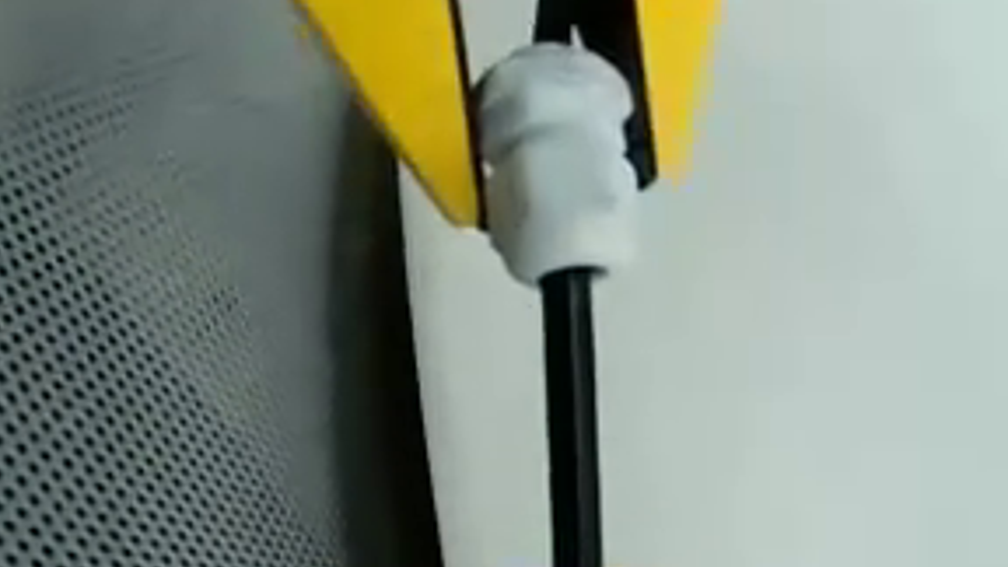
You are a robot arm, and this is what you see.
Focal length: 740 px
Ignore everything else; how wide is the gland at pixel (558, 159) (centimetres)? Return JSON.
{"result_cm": 2.2}
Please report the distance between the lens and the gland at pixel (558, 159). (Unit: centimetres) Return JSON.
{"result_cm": 10.3}
